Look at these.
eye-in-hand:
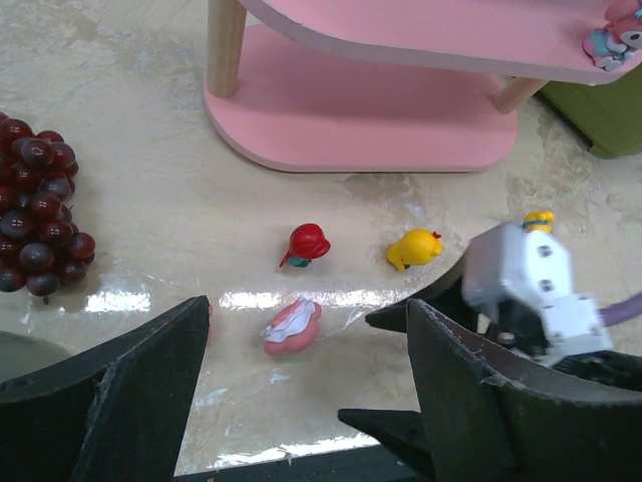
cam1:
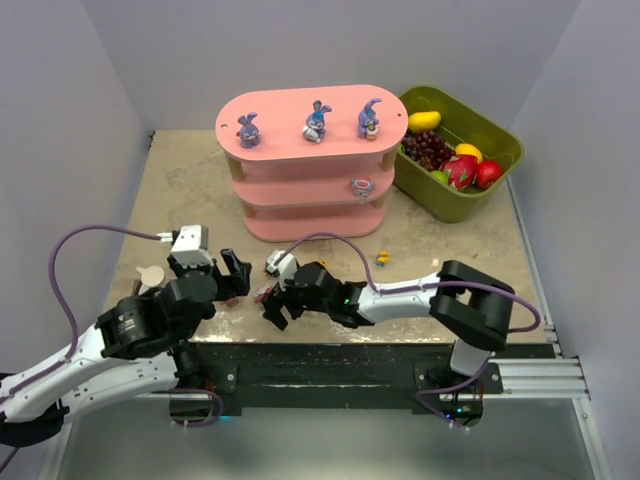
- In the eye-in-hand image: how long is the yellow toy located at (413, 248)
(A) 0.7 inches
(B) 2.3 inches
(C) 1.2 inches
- (B) 2.3 inches
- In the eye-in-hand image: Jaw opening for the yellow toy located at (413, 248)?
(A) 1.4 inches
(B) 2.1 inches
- (A) 1.4 inches
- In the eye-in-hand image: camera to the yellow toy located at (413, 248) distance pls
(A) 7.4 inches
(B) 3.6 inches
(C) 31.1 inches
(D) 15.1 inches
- (D) 15.1 inches
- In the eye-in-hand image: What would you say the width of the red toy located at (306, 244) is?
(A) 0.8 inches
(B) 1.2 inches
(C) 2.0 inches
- (B) 1.2 inches
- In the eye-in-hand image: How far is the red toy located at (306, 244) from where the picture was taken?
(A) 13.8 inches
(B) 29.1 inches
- (A) 13.8 inches
